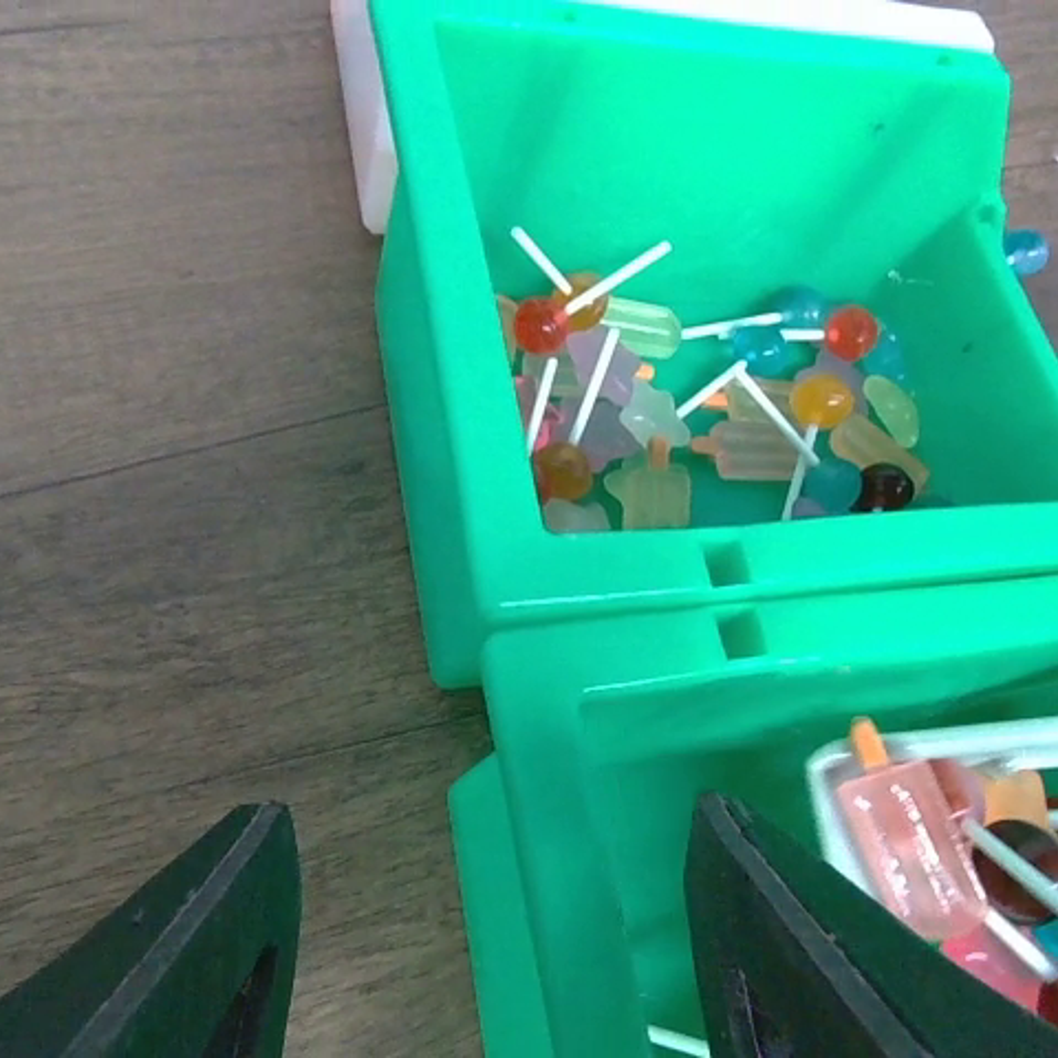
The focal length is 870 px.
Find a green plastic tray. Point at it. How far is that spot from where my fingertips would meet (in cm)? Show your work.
Where the fingertips would meet: at (495, 851), depth ≈ 9.5 cm
Green plastic tray: at (829, 164), depth ≈ 19.7 cm
Ahead = object depth − fingertip depth = 19.7 − 9.5 = 10.2 cm
Right of the fingertips ≈ 7.8 cm
Down from the fingertips ≈ -12.0 cm
Total distance = √(ahead² + right² + down²) = √(10.2² + 7.8² + (-12.0)²) = 17.6 cm
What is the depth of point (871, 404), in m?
0.231
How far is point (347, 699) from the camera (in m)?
0.177
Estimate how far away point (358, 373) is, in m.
0.211
